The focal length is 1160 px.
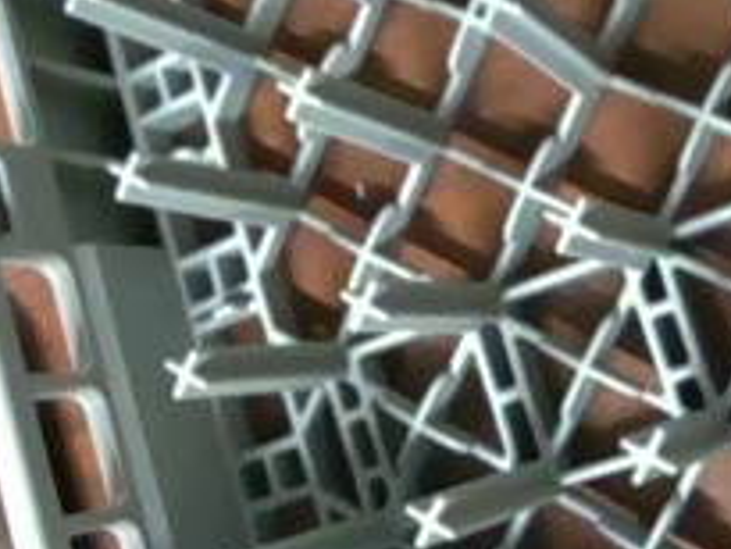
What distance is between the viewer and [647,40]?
328mm

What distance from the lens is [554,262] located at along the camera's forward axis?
333 mm

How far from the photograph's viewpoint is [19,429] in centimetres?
30.6

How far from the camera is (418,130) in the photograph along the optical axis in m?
0.325

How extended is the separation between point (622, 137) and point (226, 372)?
0.131 meters

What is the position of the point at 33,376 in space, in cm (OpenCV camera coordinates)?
(-8.8, 2.8, 31.9)

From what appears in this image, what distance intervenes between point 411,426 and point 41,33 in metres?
0.170

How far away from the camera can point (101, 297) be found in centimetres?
34.9

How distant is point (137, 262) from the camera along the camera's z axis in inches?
14.48

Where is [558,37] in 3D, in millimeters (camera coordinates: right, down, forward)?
(47, -57, 280)

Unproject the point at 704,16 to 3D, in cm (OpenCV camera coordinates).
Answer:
(9.5, -7.2, 32.0)

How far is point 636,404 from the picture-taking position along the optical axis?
31.9cm

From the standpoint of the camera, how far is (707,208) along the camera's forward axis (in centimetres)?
31.4

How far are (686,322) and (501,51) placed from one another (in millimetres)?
99

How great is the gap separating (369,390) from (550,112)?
9.9 cm

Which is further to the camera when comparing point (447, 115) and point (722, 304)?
point (447, 115)

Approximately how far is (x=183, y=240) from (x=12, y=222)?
0.066 meters

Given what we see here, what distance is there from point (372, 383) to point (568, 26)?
0.400 ft

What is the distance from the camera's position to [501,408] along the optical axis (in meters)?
0.330
